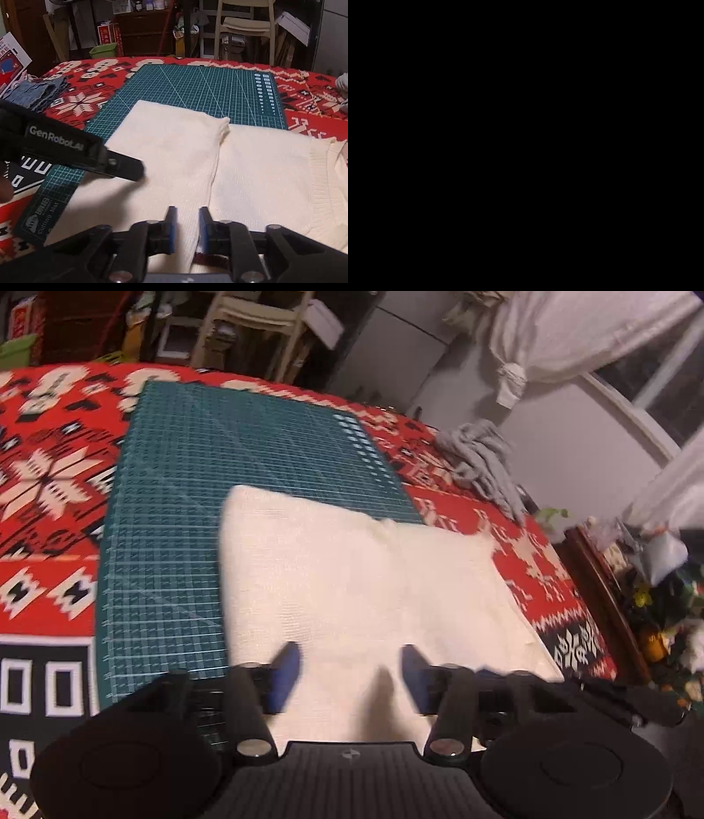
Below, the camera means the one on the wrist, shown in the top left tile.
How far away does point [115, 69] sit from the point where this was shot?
52.7 cm
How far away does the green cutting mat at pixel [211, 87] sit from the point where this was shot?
40.5 cm
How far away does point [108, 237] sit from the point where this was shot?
7.8 cm
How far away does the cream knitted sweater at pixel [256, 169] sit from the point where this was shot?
22.0 cm
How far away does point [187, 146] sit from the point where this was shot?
23.9 cm
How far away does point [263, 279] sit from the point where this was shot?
4.8 cm
